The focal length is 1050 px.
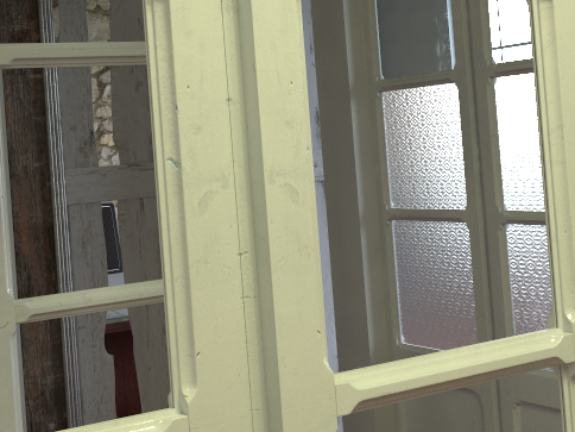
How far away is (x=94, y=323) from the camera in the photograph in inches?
138

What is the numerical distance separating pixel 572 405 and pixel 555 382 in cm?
189

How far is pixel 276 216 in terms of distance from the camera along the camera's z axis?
1016 mm

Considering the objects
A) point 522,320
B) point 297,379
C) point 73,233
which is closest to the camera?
point 297,379

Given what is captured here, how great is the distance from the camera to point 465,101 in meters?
3.25

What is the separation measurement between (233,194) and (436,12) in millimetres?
2445

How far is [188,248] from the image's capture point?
3.15 feet

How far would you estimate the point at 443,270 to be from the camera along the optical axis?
343 centimetres

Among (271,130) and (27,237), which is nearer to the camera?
(271,130)

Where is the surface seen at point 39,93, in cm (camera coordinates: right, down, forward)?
(-81, -40, 336)

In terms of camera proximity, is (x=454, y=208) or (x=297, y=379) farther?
(x=454, y=208)

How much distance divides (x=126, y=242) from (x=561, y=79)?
2488mm

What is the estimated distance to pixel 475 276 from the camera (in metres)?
3.30

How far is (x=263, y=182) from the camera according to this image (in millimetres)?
1009

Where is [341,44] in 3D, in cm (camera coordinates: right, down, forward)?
(18, -58, 357)

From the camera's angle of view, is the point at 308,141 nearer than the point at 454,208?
Yes

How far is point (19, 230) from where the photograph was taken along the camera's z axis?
3331 mm

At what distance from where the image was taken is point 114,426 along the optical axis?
0.94 meters

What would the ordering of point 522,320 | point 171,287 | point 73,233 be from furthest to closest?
point 73,233, point 522,320, point 171,287

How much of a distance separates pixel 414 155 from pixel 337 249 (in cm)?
45

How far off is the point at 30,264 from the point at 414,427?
138cm

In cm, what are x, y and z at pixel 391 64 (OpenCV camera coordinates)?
(34, -50, 352)

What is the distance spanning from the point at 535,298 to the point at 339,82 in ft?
3.21
